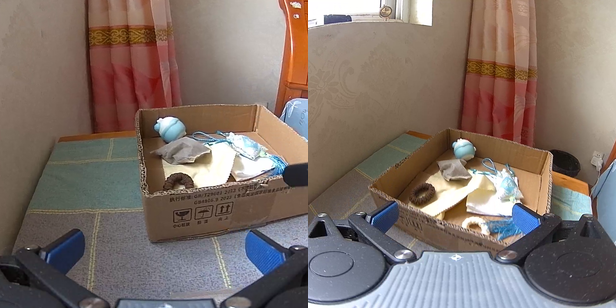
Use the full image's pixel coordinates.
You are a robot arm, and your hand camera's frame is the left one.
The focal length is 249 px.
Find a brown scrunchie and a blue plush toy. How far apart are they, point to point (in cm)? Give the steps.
Brown scrunchie: at (178, 182), depth ~ 34.4 cm
Blue plush toy: at (169, 129), depth ~ 42.6 cm
Gap in the image plane ~ 8.8 cm
Depth gap = 42.6 - 34.4 = 8.2 cm
Straight-line distance = sqrt(gap in the image plane**2 + depth gap**2) = sqrt(8.8**2 + 8.2**2) = 12.0 cm
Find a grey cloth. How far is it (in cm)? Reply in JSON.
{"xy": [184, 151], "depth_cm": 37.9}
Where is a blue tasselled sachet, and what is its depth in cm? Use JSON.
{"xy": [249, 148], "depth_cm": 38.3}
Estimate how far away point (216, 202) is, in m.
0.262
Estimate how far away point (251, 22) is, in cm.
105.9
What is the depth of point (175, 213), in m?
0.263
